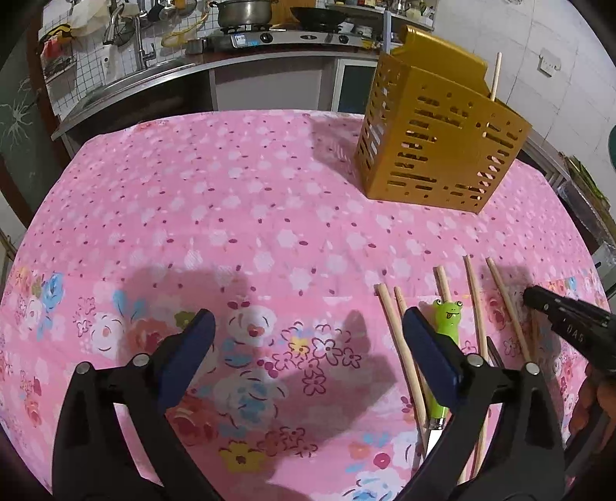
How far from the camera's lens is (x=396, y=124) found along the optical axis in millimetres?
155

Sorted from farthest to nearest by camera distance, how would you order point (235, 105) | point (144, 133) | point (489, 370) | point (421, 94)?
point (235, 105) → point (144, 133) → point (421, 94) → point (489, 370)

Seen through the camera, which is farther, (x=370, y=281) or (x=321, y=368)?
(x=370, y=281)

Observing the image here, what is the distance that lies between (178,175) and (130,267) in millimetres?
111

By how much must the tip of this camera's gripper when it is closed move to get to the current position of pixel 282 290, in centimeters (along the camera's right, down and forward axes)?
(-1.7, -0.6, 2.5)

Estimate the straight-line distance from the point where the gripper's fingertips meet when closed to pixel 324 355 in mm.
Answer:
33

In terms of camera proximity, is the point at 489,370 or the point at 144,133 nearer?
the point at 489,370

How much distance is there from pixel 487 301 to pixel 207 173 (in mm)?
292

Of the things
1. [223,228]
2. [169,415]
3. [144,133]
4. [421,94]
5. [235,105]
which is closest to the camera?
[169,415]

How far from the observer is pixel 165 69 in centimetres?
61.4

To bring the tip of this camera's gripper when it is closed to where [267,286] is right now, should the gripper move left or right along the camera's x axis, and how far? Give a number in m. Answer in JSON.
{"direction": "left", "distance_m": 0.027}

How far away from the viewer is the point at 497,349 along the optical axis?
5.32 inches

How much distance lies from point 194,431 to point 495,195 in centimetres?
41.4

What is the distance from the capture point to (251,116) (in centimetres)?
29.4

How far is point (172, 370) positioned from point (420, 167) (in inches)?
8.75

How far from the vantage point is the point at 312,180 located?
8.69 inches

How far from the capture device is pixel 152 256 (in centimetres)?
15.6

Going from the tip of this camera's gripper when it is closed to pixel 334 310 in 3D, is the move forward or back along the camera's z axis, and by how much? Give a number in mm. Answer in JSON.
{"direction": "forward", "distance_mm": 20}

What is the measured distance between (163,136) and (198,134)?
0.059 metres

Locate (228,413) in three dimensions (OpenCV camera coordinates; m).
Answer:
(-0.045, 0.095, 0.105)

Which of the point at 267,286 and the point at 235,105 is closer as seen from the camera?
the point at 267,286

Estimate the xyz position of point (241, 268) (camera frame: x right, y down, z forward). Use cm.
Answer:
(-4.6, 1.6, 16.1)

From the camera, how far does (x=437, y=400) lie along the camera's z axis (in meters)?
0.065

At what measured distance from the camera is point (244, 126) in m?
0.277

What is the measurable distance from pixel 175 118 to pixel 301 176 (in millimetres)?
257

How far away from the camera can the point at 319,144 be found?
0.262 meters

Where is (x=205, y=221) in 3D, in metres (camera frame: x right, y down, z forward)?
(-0.084, -0.019, 0.181)
